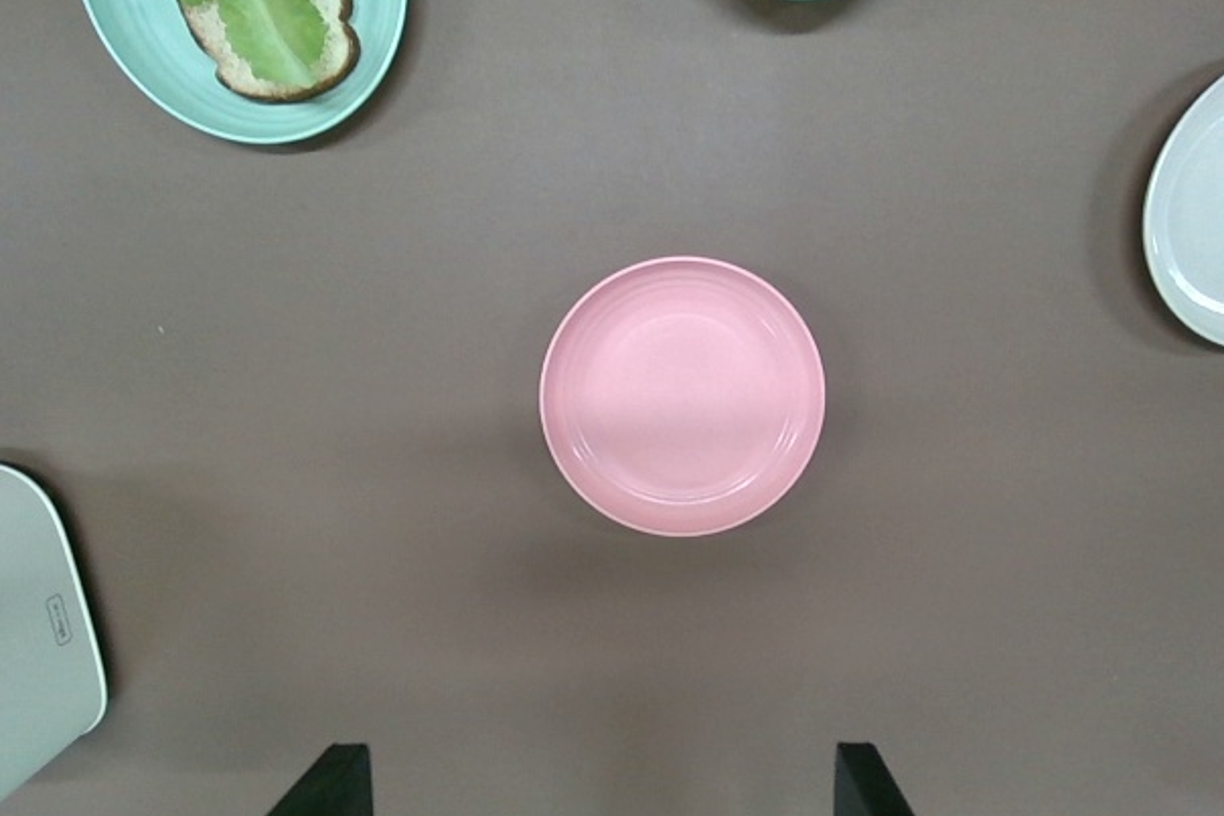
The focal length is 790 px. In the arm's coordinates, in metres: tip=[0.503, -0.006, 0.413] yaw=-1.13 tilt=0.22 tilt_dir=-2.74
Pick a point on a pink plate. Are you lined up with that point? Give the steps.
Pink plate: at (681, 379)
Going straight down, the gripper lands at: (643, 374)
Error right in the picture ≈ 0.028 m
Error up in the picture ≈ -0.004 m
Picture right, in the arm's axes = (cos(yaw), sin(yaw)) = (cos(-1.13), sin(-1.13)) = (0.427, -0.904)
Picture up, in the arm's axes = (-sin(yaw), cos(yaw)) = (0.904, 0.427)
Move = error right · picture right + error up · picture up = 0.028 · (0.427, -0.904) + (-0.004) · (0.904, 0.427) = (0.008, -0.027) m
Goal = tip + move = (0.503, -0.006) + (0.008, -0.027) = (0.511, -0.033) m
Length of the move = √(0.008² + (-0.027)²) = 0.028 m
Lined up (within 0.02 m)? 0.028 ≥ 0.02, so no
